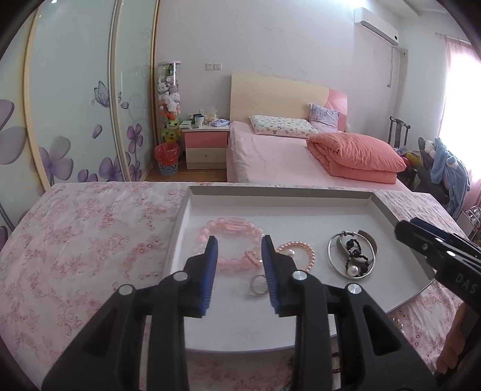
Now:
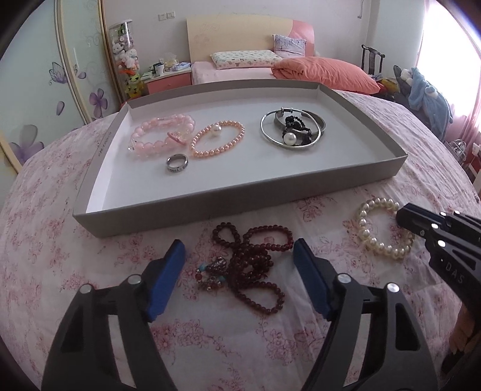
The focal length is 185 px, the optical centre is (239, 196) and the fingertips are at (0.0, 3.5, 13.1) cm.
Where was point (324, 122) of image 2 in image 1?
[376, 245]
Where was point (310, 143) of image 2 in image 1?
[367, 273]
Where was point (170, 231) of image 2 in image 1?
[252, 357]
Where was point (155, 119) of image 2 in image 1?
[223, 220]
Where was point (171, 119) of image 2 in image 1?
[240, 226]
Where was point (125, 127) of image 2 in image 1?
[186, 218]
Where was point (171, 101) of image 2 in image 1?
[235, 198]
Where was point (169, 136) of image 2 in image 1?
[246, 256]
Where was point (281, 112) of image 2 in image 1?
[344, 235]
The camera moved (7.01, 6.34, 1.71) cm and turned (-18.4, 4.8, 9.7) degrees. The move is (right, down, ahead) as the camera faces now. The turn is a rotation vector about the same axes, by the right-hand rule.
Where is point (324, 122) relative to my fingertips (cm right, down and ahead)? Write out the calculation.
In image 1: (376, 245)
Lens distortion: too large to triangulate
Depth by eye ≈ 20.6 cm
Right of the camera ≈ 10.8 cm
Down from the camera ≈ -9.4 cm
From the fingertips = (right, down, depth) − fingertips = (10.8, -9.4, 20.6) − (0.0, 3.5, 13.1) = (10.8, -12.9, 7.5) cm
Between the fingers? no
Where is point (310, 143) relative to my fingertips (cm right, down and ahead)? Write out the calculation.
In image 1: (367, 273)
Lens distortion: too large to triangulate
Depth by eye ≈ 17.9 cm
Right of the camera ≈ 7.5 cm
Down from the camera ≈ -5.5 cm
From the fingertips = (right, down, depth) − fingertips = (7.5, -5.5, 17.9) − (0.0, 3.5, 13.1) = (7.5, -9.0, 4.8) cm
Between the fingers? no
